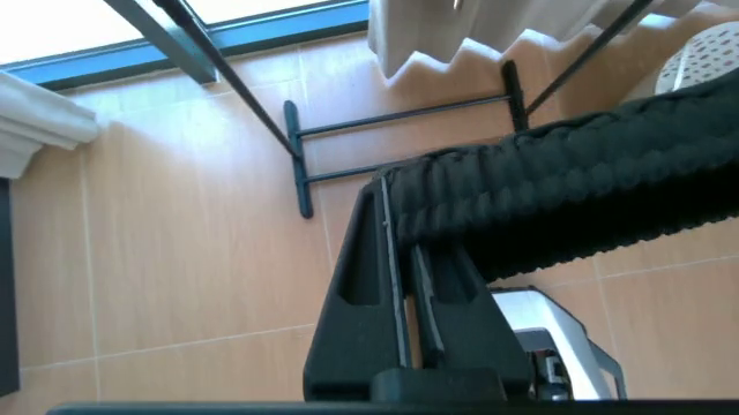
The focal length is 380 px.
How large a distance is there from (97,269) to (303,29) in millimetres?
1076

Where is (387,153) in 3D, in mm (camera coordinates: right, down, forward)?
(72, -185, 1293)

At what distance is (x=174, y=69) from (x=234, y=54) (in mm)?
230

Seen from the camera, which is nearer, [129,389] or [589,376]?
[589,376]

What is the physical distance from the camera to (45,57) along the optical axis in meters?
1.29

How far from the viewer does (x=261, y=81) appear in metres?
1.34

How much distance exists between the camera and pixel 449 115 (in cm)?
129.7

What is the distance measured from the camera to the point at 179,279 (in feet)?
4.13

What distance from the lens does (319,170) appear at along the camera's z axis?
1.30 m

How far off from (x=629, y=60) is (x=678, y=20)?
0.22 m

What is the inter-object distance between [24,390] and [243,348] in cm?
71.5

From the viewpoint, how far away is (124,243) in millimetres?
1280

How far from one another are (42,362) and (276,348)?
77.2 centimetres

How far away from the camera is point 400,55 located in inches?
46.72

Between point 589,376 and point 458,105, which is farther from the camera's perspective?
point 458,105

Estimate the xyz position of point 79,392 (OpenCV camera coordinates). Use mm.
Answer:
(-927, 599, 1209)

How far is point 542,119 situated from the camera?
4.191 feet

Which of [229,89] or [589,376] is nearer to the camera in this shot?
[589,376]

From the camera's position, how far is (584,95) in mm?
1288

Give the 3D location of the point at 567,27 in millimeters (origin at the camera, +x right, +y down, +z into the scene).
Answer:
(637, -573, 1184)

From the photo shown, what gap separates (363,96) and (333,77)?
0.13 meters
